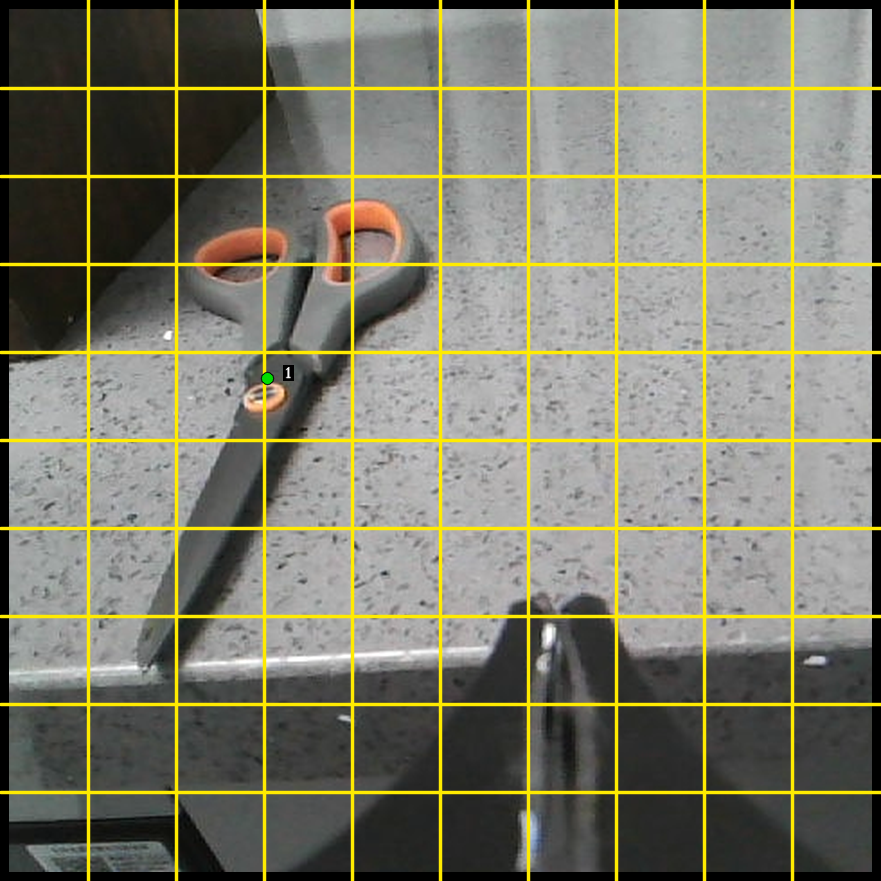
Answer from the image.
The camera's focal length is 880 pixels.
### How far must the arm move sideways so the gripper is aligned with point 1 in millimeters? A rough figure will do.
78mm left

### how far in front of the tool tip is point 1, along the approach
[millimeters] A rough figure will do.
130mm

